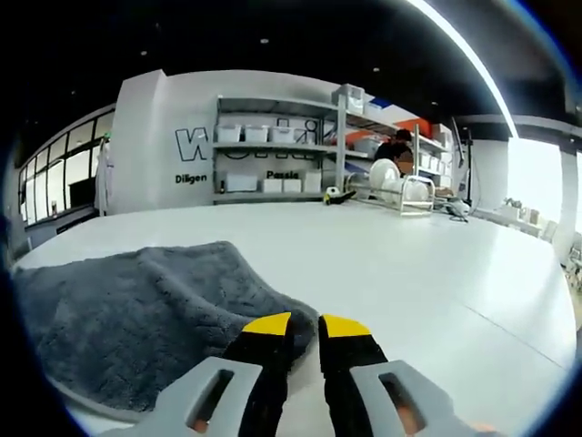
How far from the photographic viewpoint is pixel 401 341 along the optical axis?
0.139 metres

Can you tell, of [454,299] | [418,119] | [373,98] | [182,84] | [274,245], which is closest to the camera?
[454,299]

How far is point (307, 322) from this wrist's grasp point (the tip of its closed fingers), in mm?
33

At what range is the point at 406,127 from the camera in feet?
11.024

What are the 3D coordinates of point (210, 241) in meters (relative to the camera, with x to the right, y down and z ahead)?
(-0.199, 0.030, 0.384)

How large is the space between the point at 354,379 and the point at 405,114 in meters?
4.704

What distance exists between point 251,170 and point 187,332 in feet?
8.582

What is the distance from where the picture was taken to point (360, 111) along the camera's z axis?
225.0 cm

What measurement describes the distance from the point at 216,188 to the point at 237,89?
149.8 centimetres

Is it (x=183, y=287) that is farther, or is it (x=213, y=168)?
(x=213, y=168)

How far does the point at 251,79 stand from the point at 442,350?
10.467ft

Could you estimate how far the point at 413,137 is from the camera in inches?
106.78

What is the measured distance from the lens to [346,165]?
9.585ft

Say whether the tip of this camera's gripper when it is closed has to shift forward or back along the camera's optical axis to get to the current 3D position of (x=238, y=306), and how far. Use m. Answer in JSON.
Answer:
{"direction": "forward", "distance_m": 0.055}

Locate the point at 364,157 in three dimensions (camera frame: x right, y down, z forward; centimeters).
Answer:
(86.1, -98.8, 246.4)

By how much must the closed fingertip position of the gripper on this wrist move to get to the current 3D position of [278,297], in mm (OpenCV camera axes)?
(-38, 23, 79)

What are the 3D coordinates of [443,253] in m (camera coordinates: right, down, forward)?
(0.315, 0.057, 0.345)

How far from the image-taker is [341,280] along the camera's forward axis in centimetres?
25.7

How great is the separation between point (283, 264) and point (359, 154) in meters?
2.506

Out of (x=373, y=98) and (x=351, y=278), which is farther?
(x=373, y=98)

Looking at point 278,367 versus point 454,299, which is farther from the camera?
point 454,299

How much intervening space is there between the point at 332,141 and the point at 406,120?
2.213 m

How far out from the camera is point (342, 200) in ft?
3.340

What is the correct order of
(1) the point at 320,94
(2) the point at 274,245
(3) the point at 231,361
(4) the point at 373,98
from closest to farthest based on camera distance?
1. (3) the point at 231,361
2. (2) the point at 274,245
3. (1) the point at 320,94
4. (4) the point at 373,98

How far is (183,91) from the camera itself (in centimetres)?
183.3

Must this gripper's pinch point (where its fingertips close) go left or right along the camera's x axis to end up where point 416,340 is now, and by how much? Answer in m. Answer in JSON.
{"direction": "right", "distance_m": 0.097}

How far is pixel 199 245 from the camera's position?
348mm
